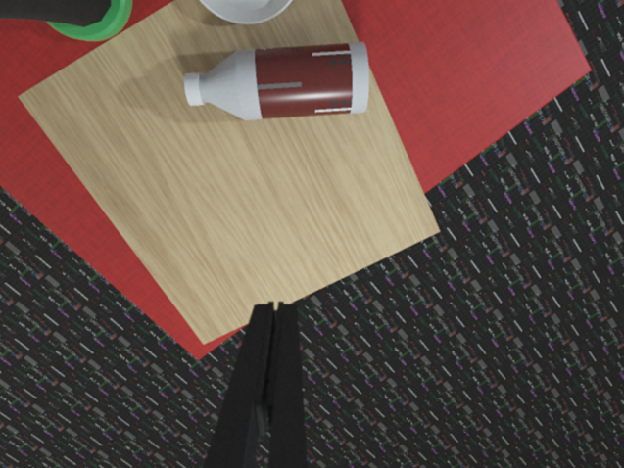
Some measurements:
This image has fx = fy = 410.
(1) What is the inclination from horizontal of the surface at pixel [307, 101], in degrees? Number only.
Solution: 31
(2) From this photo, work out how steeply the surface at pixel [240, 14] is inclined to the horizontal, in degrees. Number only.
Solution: 48
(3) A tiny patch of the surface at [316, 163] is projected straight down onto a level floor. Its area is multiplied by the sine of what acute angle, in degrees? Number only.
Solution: 90
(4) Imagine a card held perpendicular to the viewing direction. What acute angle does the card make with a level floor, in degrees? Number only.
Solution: 21
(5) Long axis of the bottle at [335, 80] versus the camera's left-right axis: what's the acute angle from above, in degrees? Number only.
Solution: 3
